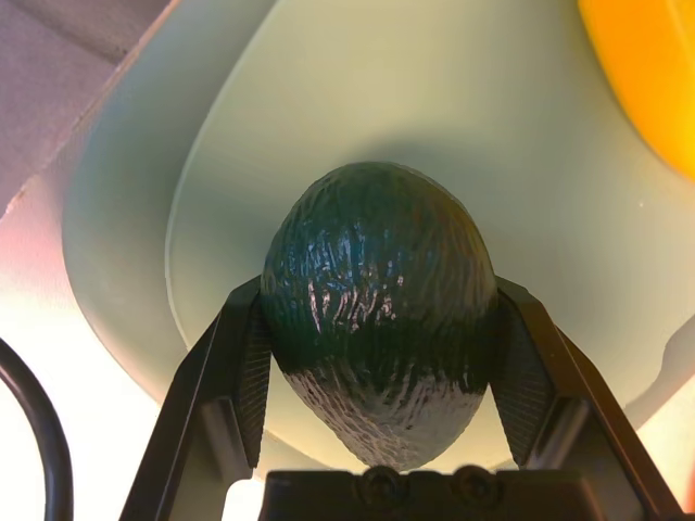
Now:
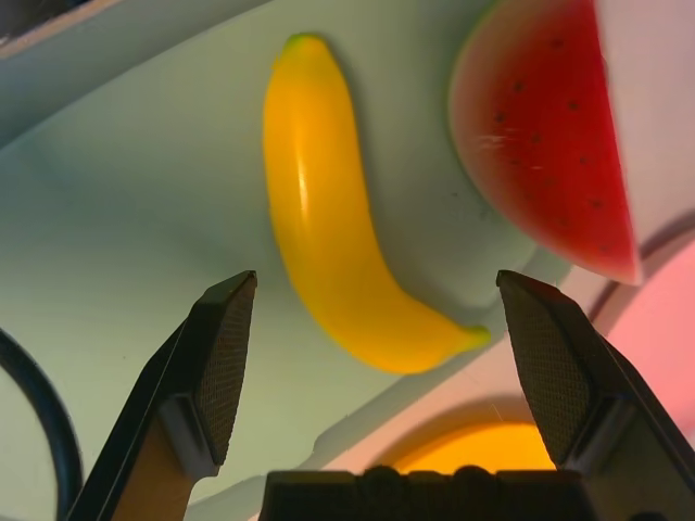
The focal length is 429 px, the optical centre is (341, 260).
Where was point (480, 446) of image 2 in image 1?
out of view
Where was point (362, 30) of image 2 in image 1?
out of view
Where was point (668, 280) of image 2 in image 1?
out of view
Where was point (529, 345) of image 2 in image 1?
on the gripper
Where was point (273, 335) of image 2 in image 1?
[604, 212]
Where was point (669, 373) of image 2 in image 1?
out of view
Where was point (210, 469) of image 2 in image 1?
on the gripper
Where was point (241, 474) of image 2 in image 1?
hidden
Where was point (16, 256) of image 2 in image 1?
[305, 169]
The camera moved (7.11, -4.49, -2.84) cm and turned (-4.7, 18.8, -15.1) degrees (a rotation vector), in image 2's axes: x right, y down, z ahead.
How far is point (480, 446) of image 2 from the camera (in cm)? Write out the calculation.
In image 1: out of view, so can't triangulate
Depth ≈ 24.2 cm
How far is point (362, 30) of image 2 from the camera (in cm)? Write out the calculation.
In image 1: out of view, so can't triangulate
Depth ≈ 15.3 cm
